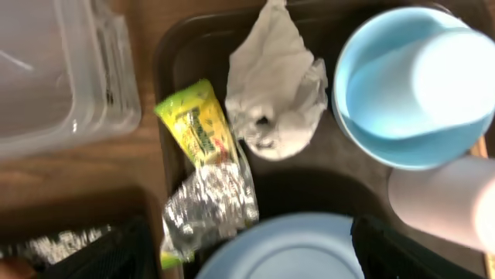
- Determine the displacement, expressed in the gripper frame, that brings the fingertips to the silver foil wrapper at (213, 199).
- Left by 0.031 metres, then down by 0.068 metres, then forward by 0.101 metres
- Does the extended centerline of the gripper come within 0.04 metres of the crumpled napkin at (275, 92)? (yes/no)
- Yes
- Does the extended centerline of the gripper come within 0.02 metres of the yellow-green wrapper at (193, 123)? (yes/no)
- No
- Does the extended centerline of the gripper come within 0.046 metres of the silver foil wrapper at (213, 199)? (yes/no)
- No
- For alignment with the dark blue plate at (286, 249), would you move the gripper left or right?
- Right
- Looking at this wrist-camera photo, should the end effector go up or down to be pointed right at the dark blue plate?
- Down
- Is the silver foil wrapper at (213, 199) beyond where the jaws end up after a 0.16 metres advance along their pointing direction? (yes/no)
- No
